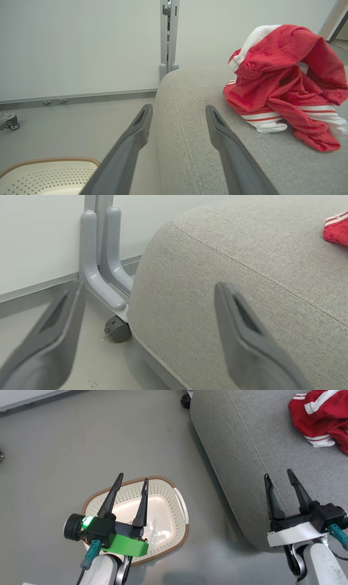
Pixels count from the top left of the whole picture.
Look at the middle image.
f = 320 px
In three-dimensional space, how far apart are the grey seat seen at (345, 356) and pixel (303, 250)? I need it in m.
Approx. 0.145m
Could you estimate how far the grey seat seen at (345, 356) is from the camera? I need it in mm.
Approx. 338mm
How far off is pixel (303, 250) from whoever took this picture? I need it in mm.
Approx. 423mm
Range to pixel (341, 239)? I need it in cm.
Approx. 42.6cm
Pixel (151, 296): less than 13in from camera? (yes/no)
No
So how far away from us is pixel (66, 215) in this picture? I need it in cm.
Approx. 64.4cm
